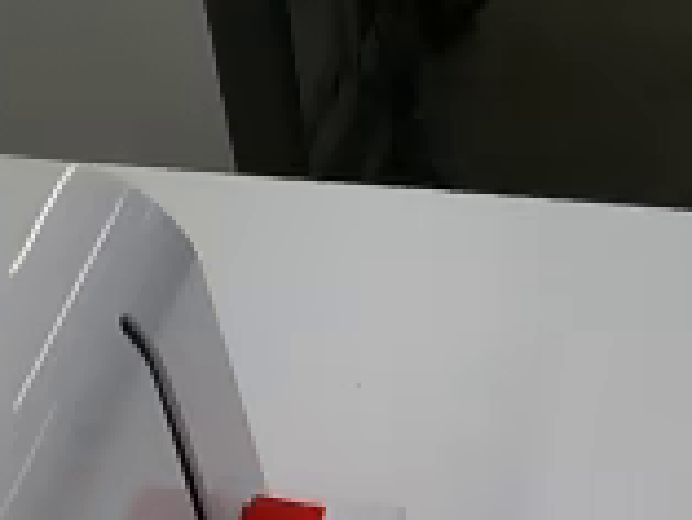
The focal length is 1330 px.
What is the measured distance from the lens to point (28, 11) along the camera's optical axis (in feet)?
4.506

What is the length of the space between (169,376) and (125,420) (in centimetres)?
2.0

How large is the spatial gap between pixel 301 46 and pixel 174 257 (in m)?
1.195

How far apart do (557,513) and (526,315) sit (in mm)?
97

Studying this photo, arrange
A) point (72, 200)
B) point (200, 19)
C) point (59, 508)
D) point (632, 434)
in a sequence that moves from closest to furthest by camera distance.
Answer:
1. point (59, 508)
2. point (72, 200)
3. point (632, 434)
4. point (200, 19)

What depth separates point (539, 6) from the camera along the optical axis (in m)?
2.240

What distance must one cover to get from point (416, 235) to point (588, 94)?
59.38 inches

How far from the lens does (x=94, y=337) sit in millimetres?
259

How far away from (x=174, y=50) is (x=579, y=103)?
2.833ft

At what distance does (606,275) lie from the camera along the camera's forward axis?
22.57 inches

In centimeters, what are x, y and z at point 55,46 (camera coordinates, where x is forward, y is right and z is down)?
(139.8, -30.5, -22.5)

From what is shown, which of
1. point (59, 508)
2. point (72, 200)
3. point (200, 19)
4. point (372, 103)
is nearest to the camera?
point (59, 508)

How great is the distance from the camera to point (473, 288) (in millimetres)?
575

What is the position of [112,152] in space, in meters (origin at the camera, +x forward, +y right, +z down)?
(1.488, -0.260, -0.120)

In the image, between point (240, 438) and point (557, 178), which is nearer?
point (240, 438)

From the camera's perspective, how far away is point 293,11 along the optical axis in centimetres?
142.2

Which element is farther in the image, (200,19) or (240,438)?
(200,19)

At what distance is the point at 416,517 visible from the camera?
0.494 meters

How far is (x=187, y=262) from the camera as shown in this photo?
0.955ft

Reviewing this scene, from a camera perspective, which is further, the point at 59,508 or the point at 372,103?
the point at 372,103

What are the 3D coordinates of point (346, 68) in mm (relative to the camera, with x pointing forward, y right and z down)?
(1731, 0, -250)

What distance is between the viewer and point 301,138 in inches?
56.69

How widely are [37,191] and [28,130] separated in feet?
4.117
